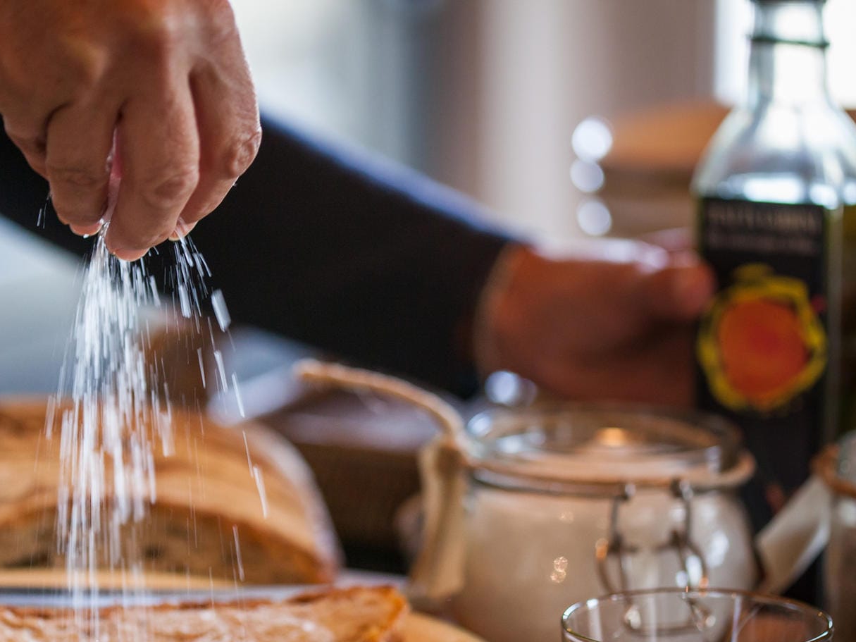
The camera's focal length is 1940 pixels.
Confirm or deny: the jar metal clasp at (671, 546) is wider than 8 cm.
Nope.
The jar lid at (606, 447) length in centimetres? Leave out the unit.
10.3
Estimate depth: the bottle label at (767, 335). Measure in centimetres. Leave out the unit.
76.6
